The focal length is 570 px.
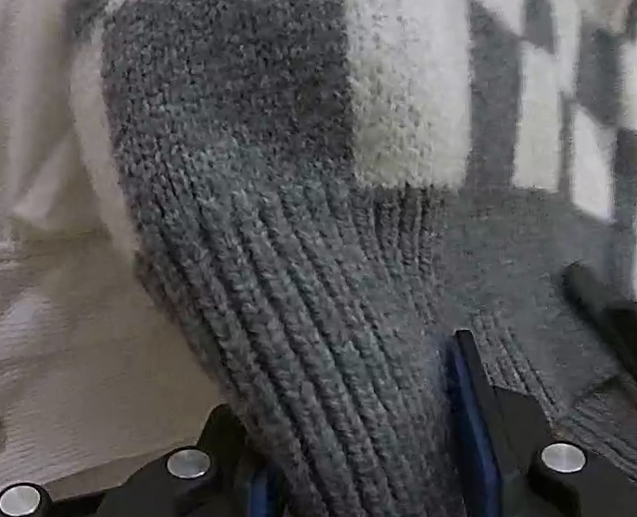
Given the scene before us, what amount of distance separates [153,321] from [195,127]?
0.138 m

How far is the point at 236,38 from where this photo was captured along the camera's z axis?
0.321 ft

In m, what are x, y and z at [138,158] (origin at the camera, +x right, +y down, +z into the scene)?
(-0.033, -0.017, 0.097)

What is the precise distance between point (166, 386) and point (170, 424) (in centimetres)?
1.7

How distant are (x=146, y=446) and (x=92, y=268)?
0.078 meters

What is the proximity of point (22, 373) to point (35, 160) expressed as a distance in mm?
79

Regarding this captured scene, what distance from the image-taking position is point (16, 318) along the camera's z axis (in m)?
0.187

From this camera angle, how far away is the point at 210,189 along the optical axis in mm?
97

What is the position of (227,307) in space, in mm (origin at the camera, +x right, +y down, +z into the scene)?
(-15, 8, 95)

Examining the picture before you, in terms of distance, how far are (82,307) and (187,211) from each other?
128 mm

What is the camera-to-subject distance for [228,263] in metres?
0.096

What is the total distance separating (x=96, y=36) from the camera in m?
0.099

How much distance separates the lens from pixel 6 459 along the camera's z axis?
18.9cm

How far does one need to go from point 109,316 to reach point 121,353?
1.6 centimetres

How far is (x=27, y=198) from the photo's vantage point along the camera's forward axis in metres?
0.184

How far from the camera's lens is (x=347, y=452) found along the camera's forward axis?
9.1 cm

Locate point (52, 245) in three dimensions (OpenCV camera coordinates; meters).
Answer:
(-0.098, -0.003, 0.192)

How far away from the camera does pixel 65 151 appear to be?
19.0cm
